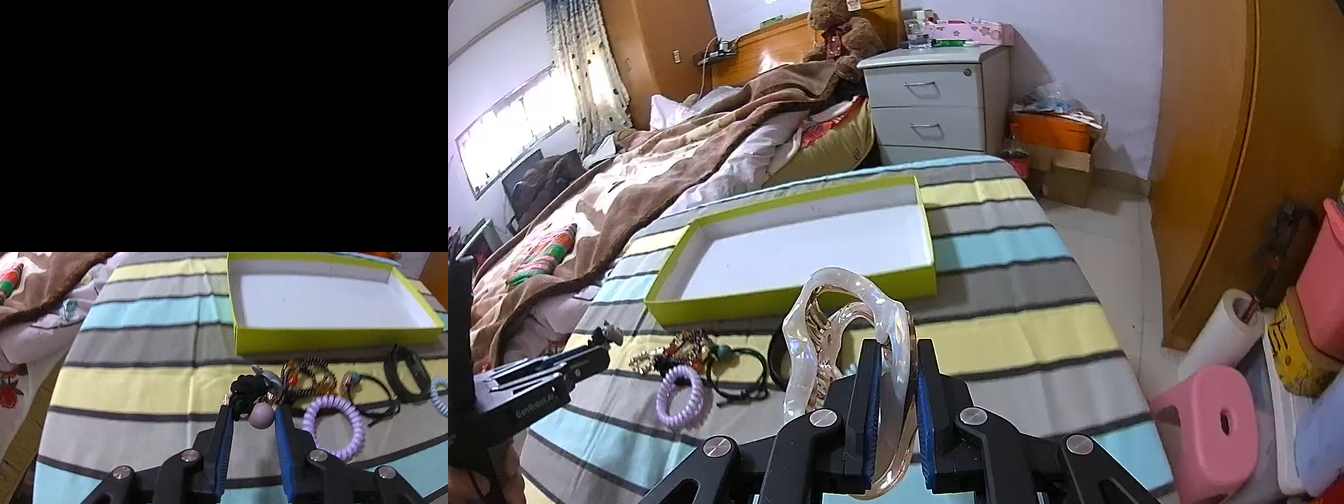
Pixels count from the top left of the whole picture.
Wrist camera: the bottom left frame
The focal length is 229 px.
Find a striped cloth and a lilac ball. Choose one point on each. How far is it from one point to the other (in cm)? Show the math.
Striped cloth: pixel (145, 380), depth ≈ 18.6 cm
Lilac ball: pixel (261, 417), depth ≈ 12.2 cm
Offset across the image ≈ 10.1 cm
Depth offset = 18.6 − 12.2 = 6.4 cm
Distance = √(offset across the image² + depth offset²) = √(10.1² + 6.4²) = 12.0 cm
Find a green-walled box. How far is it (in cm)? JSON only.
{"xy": [334, 341], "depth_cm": 21.3}
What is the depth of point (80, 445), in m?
0.137
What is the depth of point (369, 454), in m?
0.156
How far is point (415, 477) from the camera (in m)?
0.139
